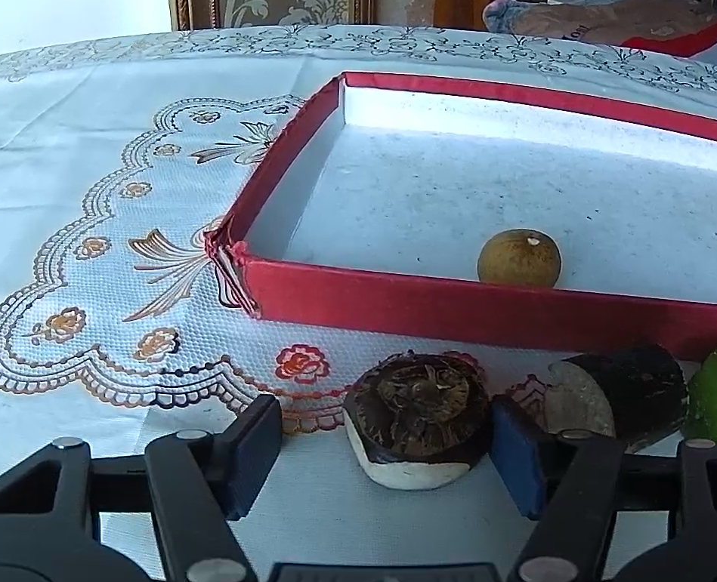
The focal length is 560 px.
1. Which is farther from the spot the photo was taken from, the surface at 329,3 or the red shallow tray at 579,302? Answer in a sentence. Not visible? Then just say 'n/a'.
I think the surface at 329,3.
